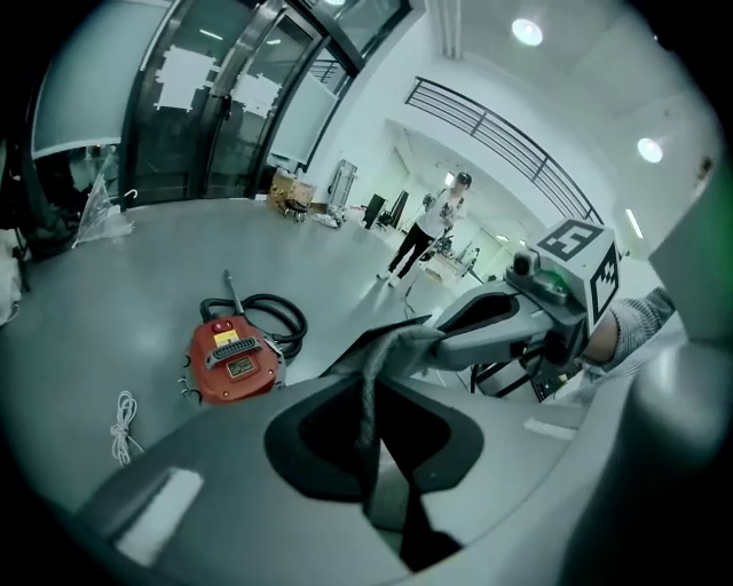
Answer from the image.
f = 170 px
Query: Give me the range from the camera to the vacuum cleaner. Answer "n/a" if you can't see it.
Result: 0.35 m.
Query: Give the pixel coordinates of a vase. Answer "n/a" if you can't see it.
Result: n/a
